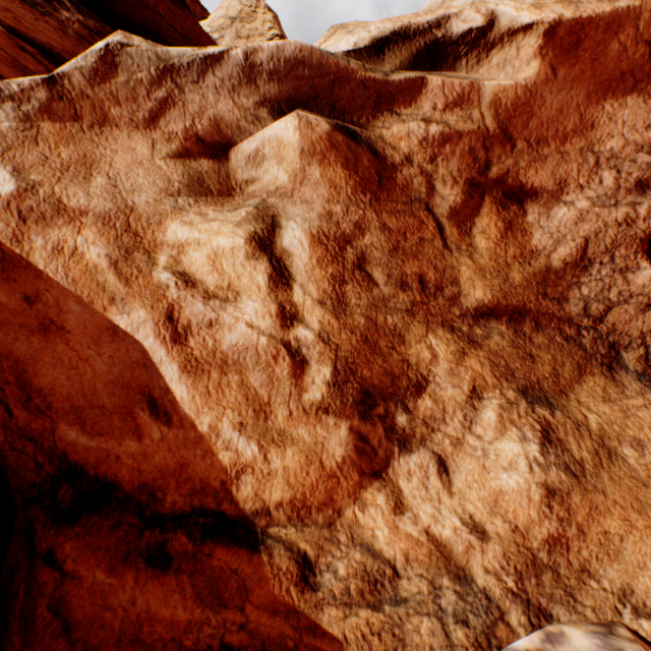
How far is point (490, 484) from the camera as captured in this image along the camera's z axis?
422 centimetres

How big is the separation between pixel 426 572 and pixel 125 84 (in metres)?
7.50

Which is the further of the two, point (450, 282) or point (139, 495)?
point (450, 282)

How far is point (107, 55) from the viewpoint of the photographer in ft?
14.4

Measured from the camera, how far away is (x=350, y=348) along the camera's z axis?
4.12m

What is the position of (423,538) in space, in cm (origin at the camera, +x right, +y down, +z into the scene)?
(123, 267, 407)

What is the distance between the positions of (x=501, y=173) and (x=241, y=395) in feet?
15.6

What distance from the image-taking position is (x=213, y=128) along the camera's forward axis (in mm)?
4602

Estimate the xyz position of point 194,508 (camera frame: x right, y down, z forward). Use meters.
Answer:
(-1.47, 2.06, 3.67)

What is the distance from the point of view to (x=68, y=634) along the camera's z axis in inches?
121

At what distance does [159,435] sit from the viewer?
12.5 feet

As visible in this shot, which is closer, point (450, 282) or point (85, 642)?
point (85, 642)

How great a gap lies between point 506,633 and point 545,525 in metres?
1.33

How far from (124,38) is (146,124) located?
115cm

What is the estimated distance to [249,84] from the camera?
4441 mm

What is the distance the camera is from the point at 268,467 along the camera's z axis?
3.88 meters

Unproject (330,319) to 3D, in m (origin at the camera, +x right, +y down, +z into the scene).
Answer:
(0.06, -0.07, 4.13)

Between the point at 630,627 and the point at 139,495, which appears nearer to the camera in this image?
the point at 139,495

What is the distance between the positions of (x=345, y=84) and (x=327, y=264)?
253 centimetres

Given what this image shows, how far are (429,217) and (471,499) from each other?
151 inches

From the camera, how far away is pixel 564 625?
397 cm
